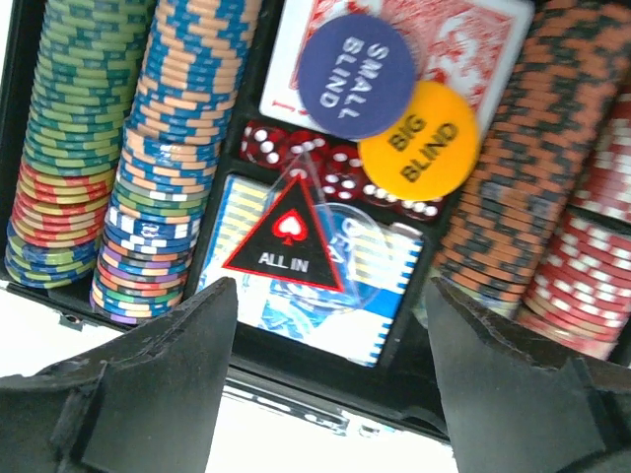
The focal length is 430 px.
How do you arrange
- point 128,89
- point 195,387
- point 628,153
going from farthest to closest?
point 128,89
point 628,153
point 195,387

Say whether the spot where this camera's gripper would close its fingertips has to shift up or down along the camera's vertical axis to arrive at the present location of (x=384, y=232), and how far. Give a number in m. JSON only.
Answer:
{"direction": "up", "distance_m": 0.019}

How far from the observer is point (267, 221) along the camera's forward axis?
182 millimetres

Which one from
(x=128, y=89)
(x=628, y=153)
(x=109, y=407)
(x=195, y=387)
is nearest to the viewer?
(x=109, y=407)

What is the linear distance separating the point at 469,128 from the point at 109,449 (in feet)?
0.52

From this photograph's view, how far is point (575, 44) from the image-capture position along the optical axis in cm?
14.5

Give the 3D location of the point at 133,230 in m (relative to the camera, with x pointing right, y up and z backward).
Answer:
(-0.074, 0.003, -0.178)

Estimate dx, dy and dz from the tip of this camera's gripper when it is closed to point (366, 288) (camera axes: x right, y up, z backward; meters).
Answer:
(0.017, -0.006, -0.040)

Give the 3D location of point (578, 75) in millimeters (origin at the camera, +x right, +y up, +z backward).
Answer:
(93, 57, -145)

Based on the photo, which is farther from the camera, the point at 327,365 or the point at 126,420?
the point at 327,365

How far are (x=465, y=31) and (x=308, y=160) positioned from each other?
0.08 m

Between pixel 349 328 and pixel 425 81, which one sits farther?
pixel 349 328

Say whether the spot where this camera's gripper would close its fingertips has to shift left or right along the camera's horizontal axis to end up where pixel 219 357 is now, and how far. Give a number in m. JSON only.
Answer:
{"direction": "left", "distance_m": 0.033}

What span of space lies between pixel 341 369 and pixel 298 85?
4.98 inches

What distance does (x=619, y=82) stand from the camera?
15.2 centimetres

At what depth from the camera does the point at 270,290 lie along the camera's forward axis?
19.7 cm

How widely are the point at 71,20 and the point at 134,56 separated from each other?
0.02 metres

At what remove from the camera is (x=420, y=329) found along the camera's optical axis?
19.6cm

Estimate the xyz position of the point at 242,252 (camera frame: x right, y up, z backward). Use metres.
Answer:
(-0.032, -0.007, -0.186)

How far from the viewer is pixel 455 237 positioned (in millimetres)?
172

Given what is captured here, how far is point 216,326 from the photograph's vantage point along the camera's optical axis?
4.69 inches

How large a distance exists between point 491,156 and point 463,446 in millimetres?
109

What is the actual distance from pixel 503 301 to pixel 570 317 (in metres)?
0.03

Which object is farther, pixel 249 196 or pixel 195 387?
pixel 249 196

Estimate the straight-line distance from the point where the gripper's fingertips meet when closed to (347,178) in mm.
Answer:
54

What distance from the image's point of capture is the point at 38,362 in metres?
0.25

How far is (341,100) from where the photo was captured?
0.17 metres
